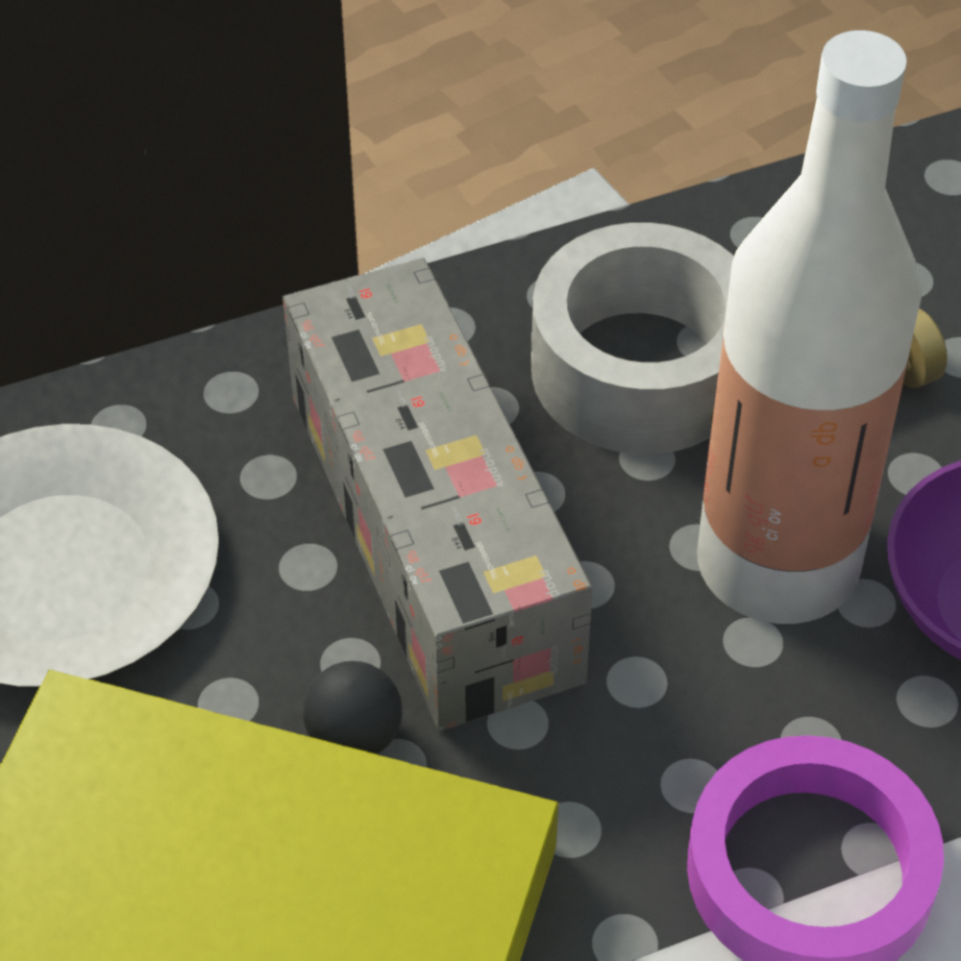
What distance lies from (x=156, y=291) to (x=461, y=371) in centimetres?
55.7

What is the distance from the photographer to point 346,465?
102.2cm

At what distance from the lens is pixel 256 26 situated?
1419mm

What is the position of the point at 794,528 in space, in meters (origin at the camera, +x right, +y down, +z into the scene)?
(0.134, 0.020, 0.973)

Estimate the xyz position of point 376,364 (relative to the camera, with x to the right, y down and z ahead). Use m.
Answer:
(-0.047, -0.052, 1.027)

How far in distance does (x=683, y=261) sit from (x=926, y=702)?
0.25 meters

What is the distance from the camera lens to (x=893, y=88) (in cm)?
81.3

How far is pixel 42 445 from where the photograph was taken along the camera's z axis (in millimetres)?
1075

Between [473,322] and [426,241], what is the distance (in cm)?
125.2

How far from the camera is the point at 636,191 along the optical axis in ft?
7.97

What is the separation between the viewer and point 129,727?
95.1 cm

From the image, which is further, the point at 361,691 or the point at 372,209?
the point at 372,209

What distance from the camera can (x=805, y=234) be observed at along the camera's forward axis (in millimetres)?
866

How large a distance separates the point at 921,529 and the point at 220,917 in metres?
0.37

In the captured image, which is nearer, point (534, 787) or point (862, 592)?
point (534, 787)

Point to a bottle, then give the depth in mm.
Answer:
(813, 358), 888 mm

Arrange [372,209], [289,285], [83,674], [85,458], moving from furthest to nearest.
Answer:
1. [372,209]
2. [289,285]
3. [85,458]
4. [83,674]

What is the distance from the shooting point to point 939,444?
3.588 feet
